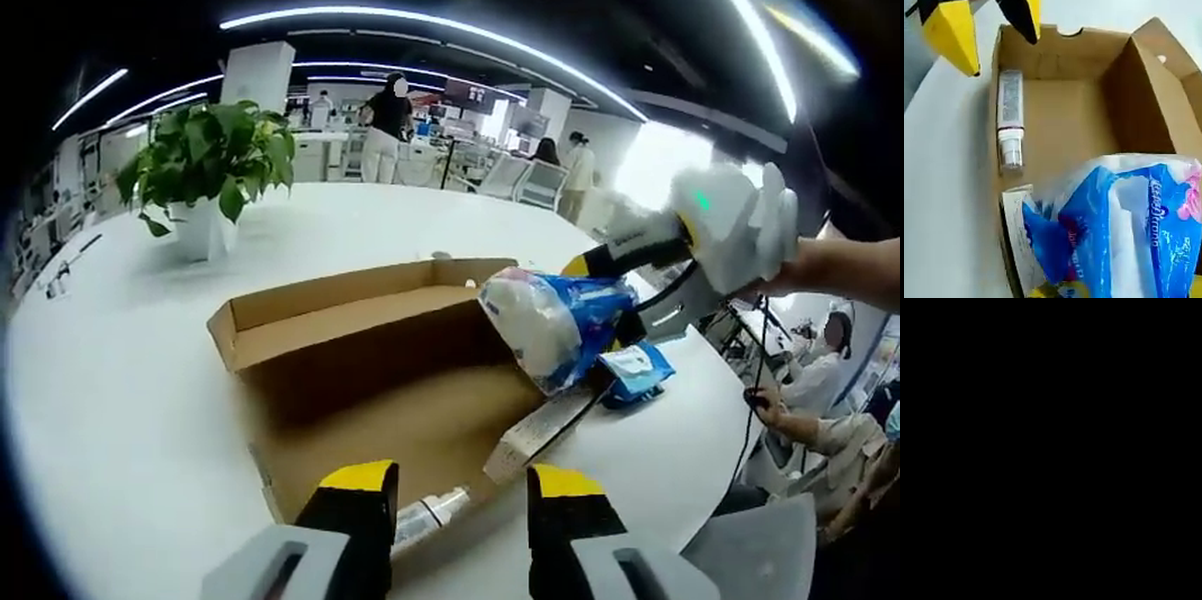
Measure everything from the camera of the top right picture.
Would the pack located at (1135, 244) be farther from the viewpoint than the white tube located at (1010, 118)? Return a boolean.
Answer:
false
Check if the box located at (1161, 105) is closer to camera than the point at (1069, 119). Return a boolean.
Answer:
true
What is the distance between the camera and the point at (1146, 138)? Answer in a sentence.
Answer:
In camera coordinates, the point at (1146, 138) has a depth of 230 millimeters.
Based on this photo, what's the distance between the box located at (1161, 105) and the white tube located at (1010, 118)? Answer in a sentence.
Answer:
The direct distance between the box located at (1161, 105) and the white tube located at (1010, 118) works out to 153 millimeters.
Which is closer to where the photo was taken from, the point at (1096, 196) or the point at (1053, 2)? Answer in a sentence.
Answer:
Weighing the point at (1096, 196) against the point at (1053, 2) for camera distance, the nearer is the point at (1096, 196).
